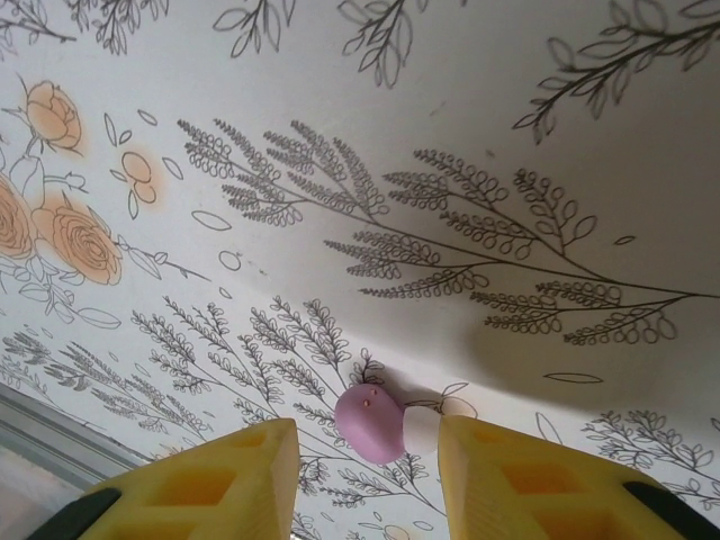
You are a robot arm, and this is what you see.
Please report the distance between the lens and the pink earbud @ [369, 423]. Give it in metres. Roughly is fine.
about 0.11 m

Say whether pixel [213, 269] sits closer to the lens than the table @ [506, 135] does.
no

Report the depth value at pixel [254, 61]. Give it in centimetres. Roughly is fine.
about 8 cm

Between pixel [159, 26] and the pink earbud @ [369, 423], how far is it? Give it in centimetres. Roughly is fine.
about 10 cm

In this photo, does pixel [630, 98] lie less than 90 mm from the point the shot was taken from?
yes

